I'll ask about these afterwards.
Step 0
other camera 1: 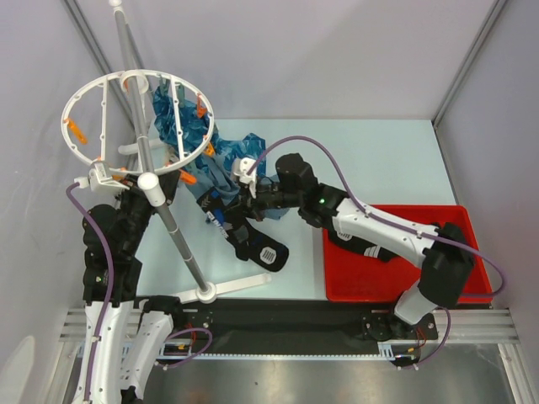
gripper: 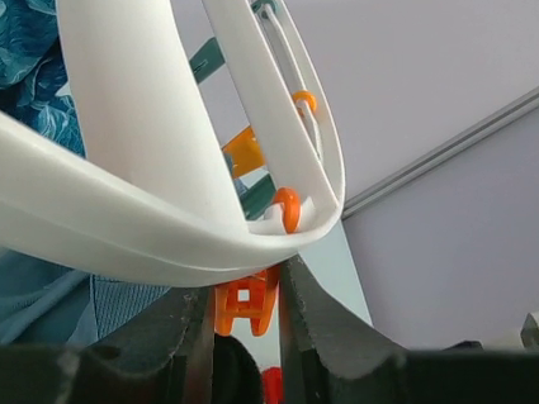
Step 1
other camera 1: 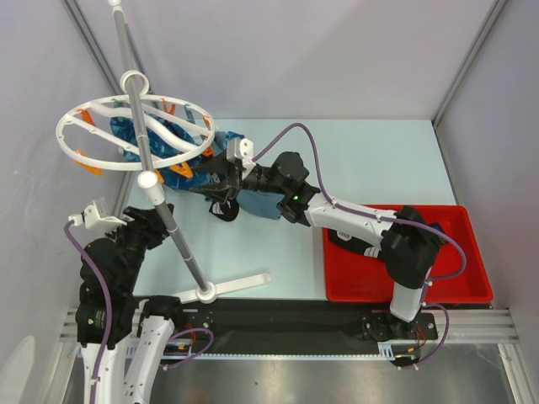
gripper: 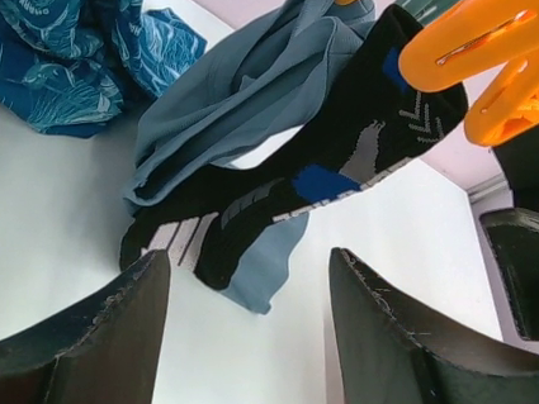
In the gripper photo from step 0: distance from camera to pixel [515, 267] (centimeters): 86.4
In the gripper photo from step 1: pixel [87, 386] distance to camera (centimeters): 8.1
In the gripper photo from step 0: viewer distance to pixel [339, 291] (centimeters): 93.1
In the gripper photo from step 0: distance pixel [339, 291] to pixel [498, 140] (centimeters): 41.3
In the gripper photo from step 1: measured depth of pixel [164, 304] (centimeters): 14.4
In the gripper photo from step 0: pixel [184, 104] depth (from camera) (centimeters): 11.3
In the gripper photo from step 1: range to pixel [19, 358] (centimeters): 7.1
